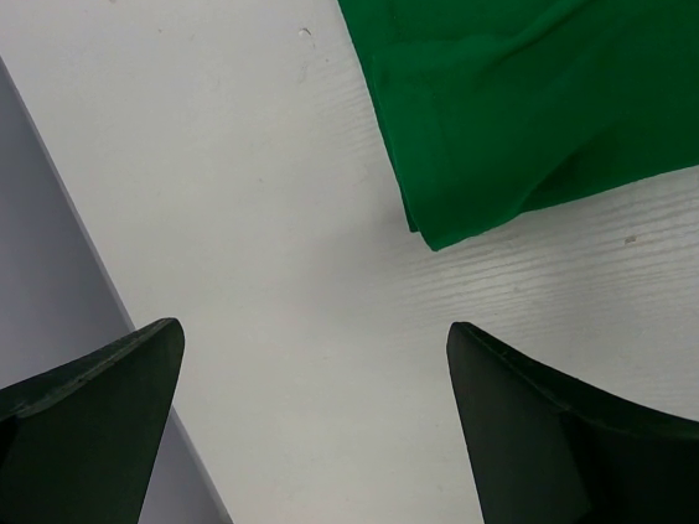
The z-distance from the camera to the spot at pixel (552, 290) is 208 mm.
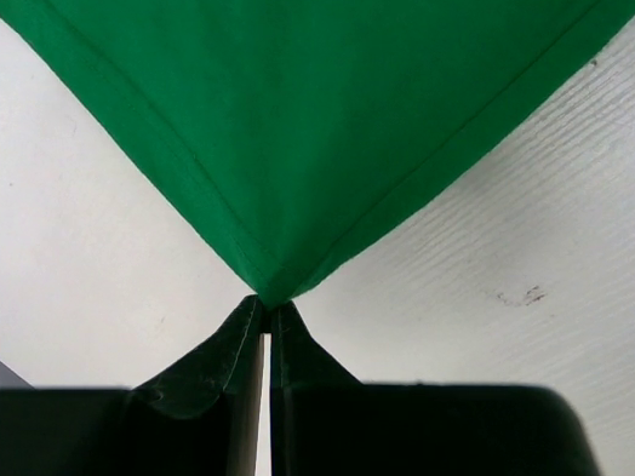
The z-distance from the camera to the spot at pixel (465, 130) is 165 mm.
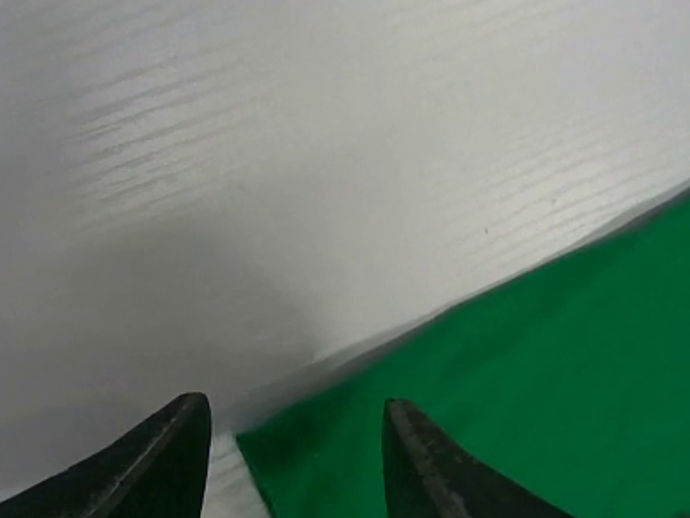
The z-distance from the camera to the spot at pixel (190, 361) is 157 mm.
